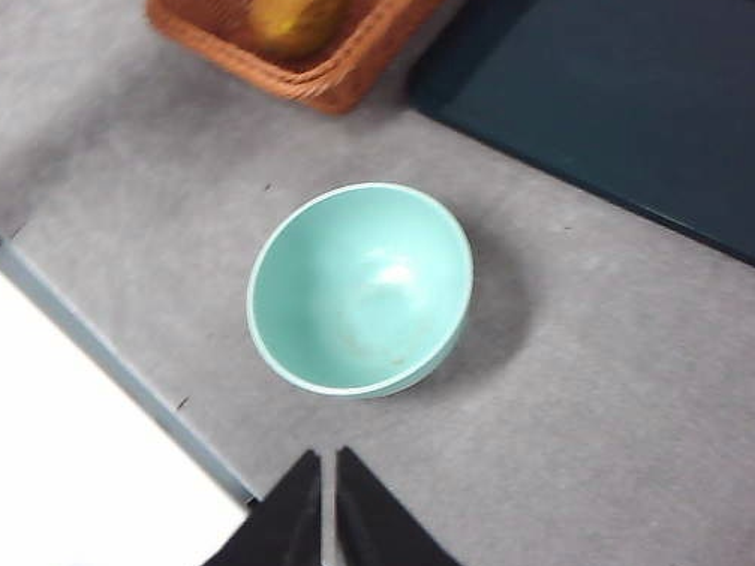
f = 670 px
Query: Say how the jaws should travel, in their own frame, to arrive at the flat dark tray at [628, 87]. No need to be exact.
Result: You'd move 18 cm to the right, 5 cm up and 31 cm forward.
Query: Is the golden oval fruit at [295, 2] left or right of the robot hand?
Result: Looks like left.
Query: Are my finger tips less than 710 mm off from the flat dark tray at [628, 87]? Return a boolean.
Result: True
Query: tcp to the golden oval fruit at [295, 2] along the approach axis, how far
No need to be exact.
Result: Approx. 39 cm.
